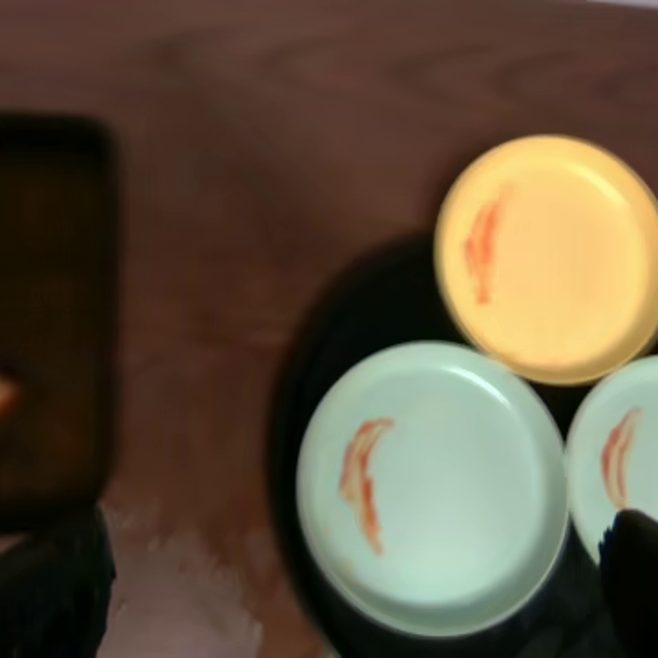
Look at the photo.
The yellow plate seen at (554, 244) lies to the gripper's right.
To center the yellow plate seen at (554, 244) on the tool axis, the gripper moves 15 cm right and 7 cm down.
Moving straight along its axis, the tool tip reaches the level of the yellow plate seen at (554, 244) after 37 cm.
